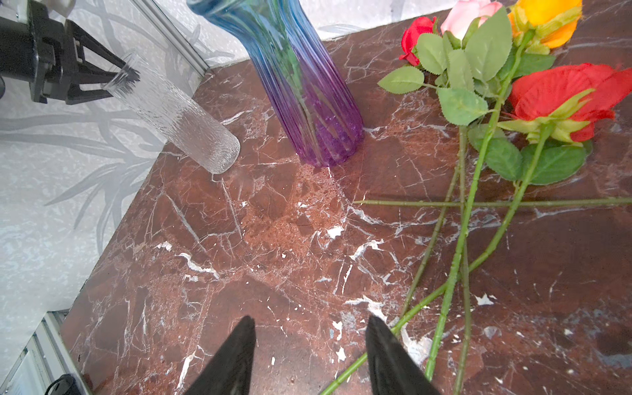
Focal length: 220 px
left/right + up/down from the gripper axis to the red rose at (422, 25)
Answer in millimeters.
159 mm to the right / 148 mm up.
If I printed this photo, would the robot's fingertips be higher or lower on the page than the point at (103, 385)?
Higher.
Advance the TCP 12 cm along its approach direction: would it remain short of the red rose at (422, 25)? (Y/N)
Y.
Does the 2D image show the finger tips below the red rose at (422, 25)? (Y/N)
Y.
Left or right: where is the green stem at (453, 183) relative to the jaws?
Right.
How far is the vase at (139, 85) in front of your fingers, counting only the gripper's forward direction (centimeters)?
Approx. 26.9 cm.
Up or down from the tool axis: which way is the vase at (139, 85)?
Up.
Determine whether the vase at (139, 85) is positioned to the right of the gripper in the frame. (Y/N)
N.
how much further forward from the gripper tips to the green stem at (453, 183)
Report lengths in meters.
Approx. 0.153 m.
